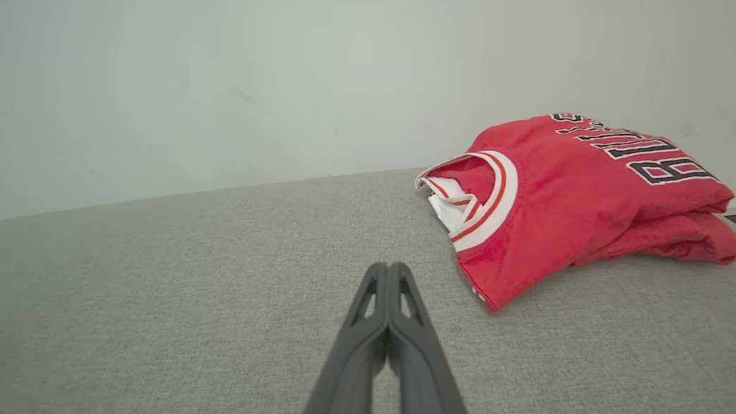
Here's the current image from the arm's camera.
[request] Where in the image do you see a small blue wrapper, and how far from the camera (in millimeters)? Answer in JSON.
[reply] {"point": null, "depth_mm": null}
